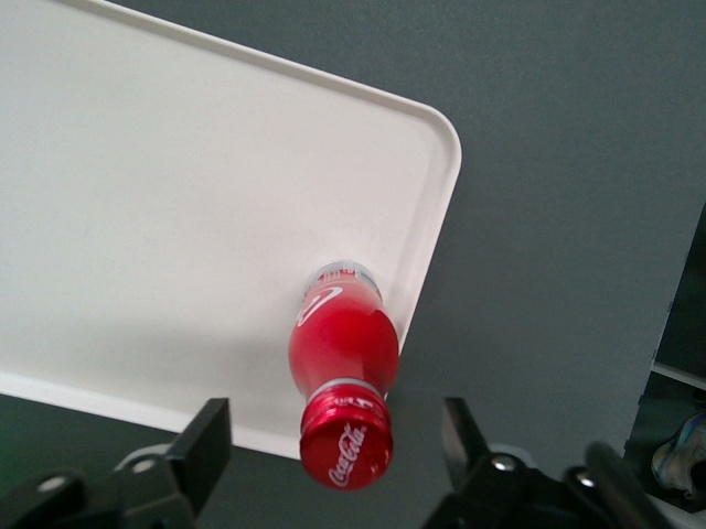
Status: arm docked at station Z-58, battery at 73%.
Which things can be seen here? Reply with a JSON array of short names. ["white tray", "red Coca-Cola bottle", "grey surface", "black gripper fingers"]
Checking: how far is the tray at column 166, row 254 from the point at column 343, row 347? Around 16.5 cm
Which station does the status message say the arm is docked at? Z-58
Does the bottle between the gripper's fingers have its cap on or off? Cap on
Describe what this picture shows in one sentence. A red Coca-Cola bottle stands at the corner of a white tray on a dark grey surface, with two black gripper fingers at the bottom edge of the view.
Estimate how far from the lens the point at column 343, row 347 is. Around 17.5 cm
